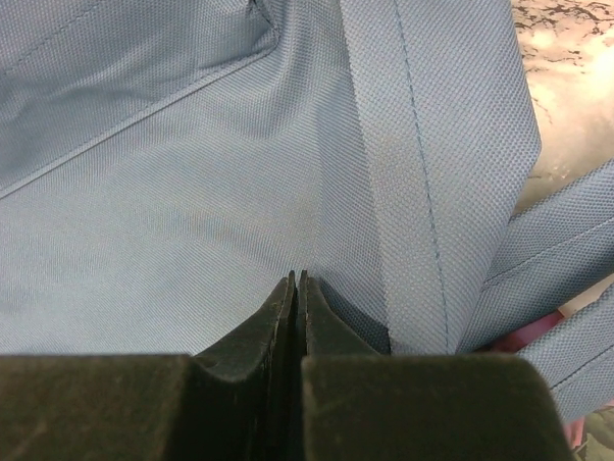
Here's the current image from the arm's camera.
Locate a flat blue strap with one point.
(435,142)
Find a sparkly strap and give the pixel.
I'd need a view that shows the sparkly strap, and this one doesn't.
